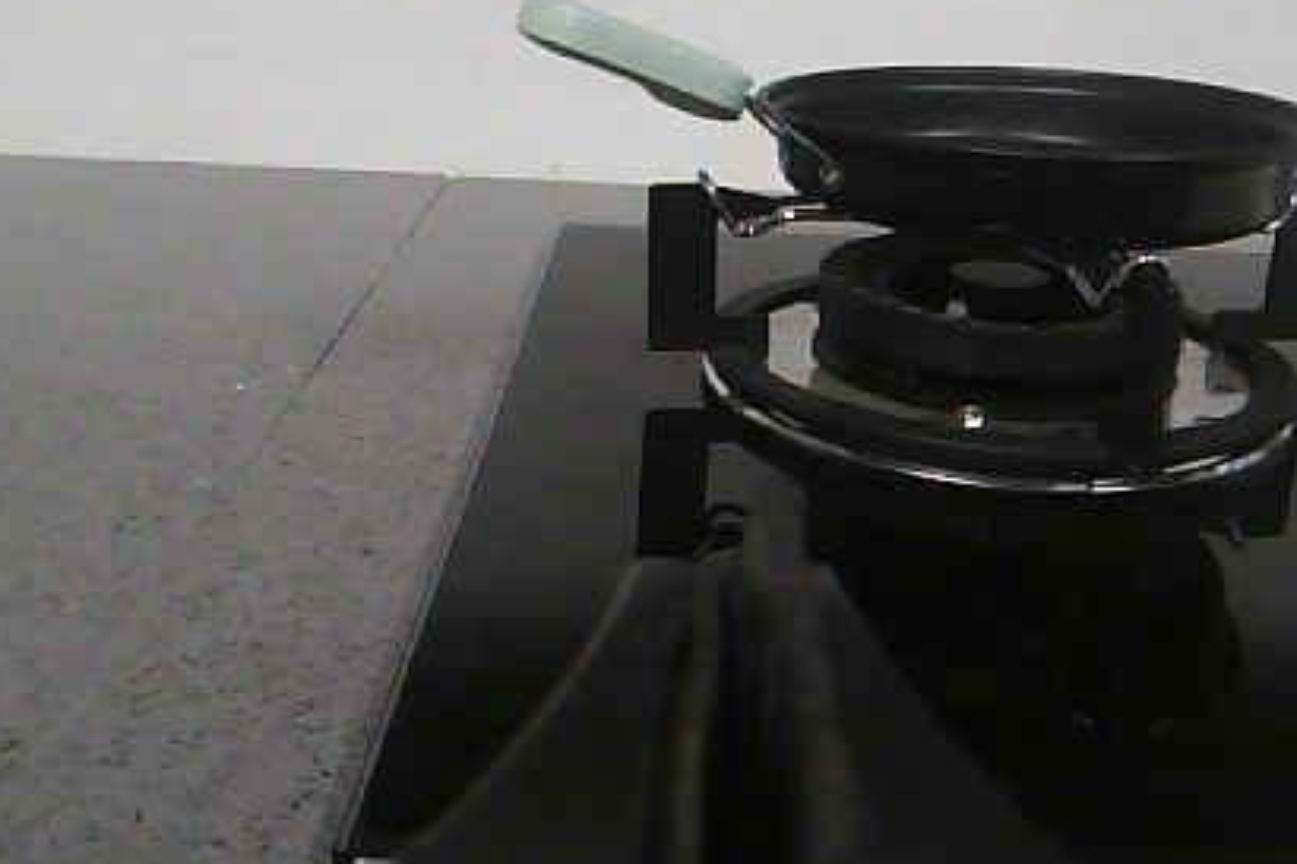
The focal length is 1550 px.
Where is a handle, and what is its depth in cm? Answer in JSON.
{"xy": [684, 74], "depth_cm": 37.1}
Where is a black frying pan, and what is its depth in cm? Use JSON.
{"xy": [972, 175], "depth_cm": 36.7}
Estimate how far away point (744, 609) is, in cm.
11.1
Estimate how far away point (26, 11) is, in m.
0.69
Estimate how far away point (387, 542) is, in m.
0.36
